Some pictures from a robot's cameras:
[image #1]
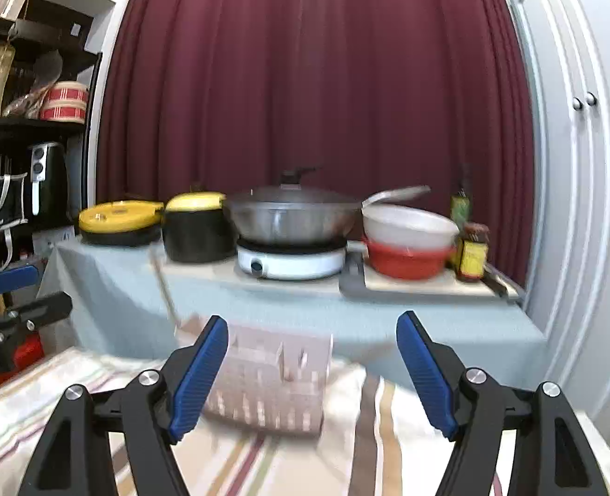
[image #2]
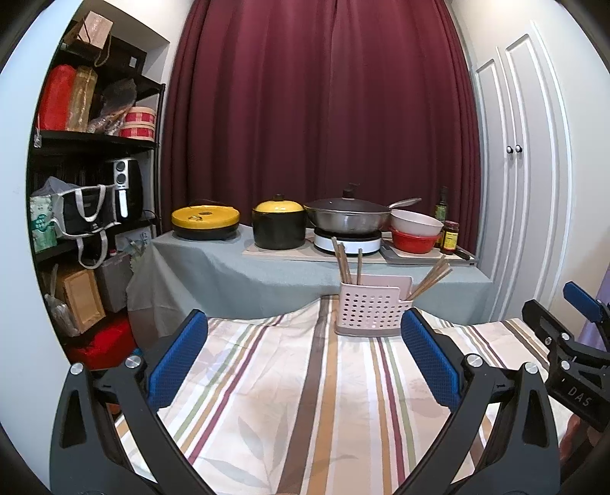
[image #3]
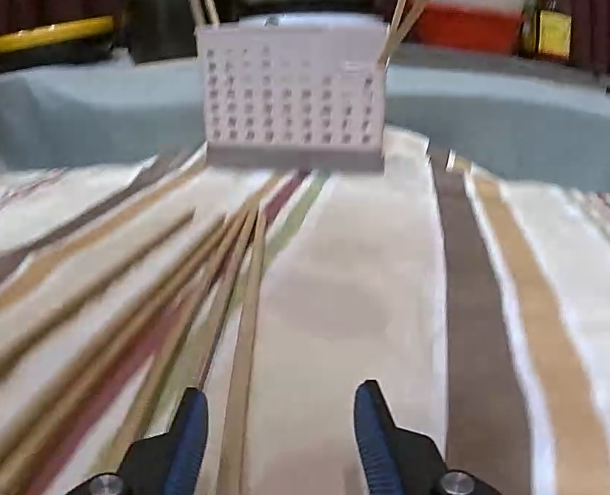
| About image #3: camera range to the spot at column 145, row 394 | 15.4 cm |
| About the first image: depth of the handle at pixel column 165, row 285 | 59.8 cm |
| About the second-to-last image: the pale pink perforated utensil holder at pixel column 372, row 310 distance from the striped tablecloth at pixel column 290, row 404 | 28.6 cm |
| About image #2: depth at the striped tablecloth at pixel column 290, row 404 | 34.2 cm |
